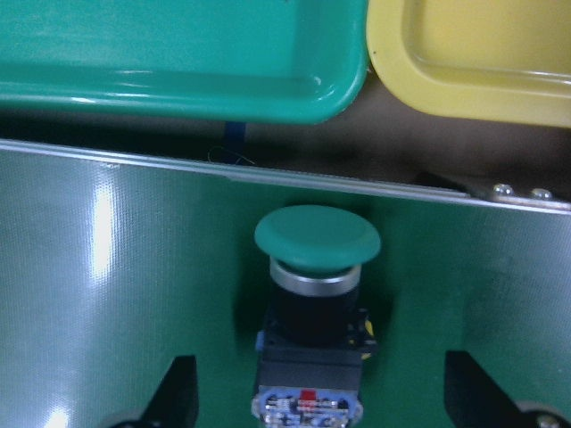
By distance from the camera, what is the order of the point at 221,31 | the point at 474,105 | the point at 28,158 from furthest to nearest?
the point at 221,31 → the point at 474,105 → the point at 28,158

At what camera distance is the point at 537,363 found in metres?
0.16

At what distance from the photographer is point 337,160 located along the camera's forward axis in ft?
0.70

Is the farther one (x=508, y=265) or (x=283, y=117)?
(x=283, y=117)

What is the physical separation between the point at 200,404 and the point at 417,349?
0.09 metres

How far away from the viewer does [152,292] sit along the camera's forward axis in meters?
0.16

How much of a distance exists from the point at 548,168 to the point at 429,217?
11.0cm

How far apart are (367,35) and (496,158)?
9.6 centimetres

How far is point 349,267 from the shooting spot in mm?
131

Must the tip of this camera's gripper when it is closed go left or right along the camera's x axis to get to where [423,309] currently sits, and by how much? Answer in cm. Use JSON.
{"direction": "right", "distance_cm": 3.9}

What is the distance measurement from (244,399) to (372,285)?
0.228 feet

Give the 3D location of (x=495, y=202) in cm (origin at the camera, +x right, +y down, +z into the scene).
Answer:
(7.4, -0.4, 14.6)

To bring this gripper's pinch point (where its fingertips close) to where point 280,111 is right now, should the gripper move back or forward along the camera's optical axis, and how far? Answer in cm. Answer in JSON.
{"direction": "forward", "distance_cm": 2.2}

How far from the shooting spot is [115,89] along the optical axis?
0.602 ft

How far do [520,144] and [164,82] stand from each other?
0.18 m

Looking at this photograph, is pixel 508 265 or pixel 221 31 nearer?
pixel 508 265

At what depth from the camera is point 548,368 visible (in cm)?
16.1

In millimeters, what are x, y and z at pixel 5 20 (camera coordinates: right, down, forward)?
(-136, -93, 198)

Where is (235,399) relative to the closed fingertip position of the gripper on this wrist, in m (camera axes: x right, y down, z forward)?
(-0.032, 0.017, 0.006)

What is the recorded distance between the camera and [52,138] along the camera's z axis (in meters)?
0.21

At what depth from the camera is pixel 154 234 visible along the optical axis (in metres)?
0.15

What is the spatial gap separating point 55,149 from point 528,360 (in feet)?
0.64

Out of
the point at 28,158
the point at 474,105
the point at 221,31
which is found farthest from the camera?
the point at 221,31

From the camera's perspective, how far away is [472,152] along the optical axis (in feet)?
0.70

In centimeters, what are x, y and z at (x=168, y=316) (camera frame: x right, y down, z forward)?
(-4.5, 3.9, 15.8)

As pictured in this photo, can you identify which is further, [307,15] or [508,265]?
[307,15]

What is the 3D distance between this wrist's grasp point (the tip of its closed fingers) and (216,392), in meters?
0.04
